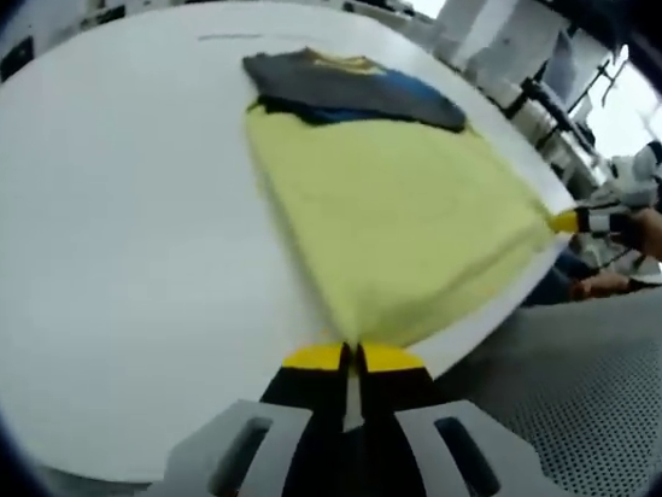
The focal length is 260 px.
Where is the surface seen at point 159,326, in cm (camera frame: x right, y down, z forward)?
(-9.1, 4.2, 10.9)

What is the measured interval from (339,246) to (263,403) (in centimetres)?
10.8

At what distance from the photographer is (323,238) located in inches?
6.27

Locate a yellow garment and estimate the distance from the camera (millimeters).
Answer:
(394, 209), 190 millimeters

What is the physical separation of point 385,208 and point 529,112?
79.04 inches

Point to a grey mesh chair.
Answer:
(610, 397)

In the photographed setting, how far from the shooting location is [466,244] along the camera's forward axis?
7.47 inches

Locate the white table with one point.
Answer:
[110,228]

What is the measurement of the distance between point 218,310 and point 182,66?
33.6 cm

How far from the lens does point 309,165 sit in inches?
7.51

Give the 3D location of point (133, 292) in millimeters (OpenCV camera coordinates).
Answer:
(-112, 26, 111)

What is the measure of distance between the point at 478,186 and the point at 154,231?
1.006ft

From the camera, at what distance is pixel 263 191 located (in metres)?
0.169

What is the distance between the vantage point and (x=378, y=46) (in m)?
0.499

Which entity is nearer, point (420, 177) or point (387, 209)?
point (387, 209)

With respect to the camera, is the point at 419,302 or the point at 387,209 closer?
the point at 419,302

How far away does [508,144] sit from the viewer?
39.2 centimetres

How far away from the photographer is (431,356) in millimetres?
140

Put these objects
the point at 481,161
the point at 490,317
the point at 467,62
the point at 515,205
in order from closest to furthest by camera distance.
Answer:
the point at 490,317 < the point at 515,205 < the point at 481,161 < the point at 467,62

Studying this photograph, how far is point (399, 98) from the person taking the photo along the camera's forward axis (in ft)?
1.014
